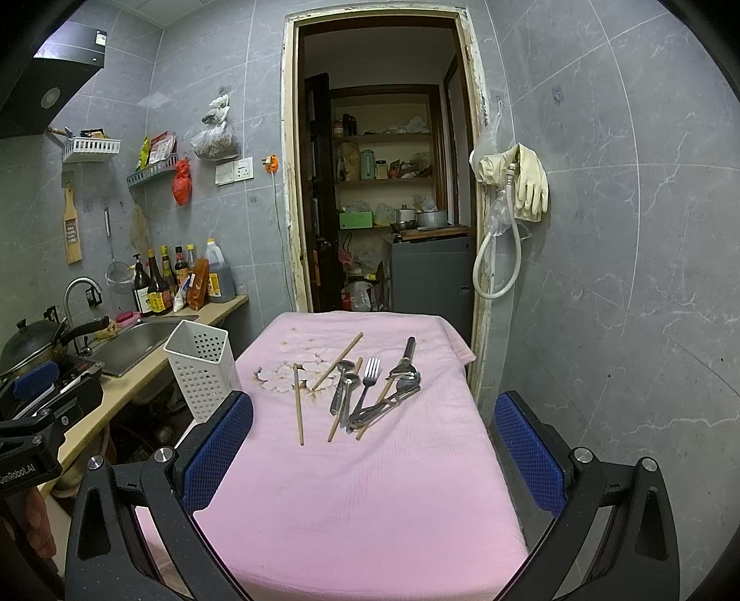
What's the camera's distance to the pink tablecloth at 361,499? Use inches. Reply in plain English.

The pink tablecloth at 361,499 lies at roughly 11 in from the camera.

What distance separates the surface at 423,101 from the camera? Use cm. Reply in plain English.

The z-distance from the camera to the surface at 423,101 is 186 cm.

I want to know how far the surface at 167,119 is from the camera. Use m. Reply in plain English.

The z-distance from the camera to the surface at 167,119 is 0.81 m.

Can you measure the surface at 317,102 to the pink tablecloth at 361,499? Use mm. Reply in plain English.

The segment joining the surface at 317,102 and the pink tablecloth at 361,499 has a length of 2074 mm.

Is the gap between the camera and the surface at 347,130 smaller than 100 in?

yes

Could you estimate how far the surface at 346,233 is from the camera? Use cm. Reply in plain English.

In this image, the depth of the surface at 346,233 is roughly 232 cm.

